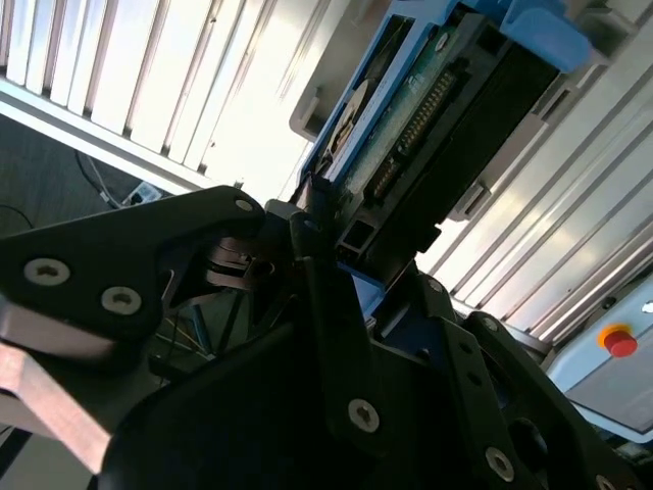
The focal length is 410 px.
distance from camera to the surface at [557, 182] = 40.7 cm
3D dist the surface at [251, 412] to the surface at [137, 239] = 4.3 cm
camera depth of the surface at [235, 95] = 37.8 cm
the surface at [348, 312] distance from lens = 9.0 cm
point-to-point distance the surface at [348, 312]–the surface at [235, 95] = 33.9 cm
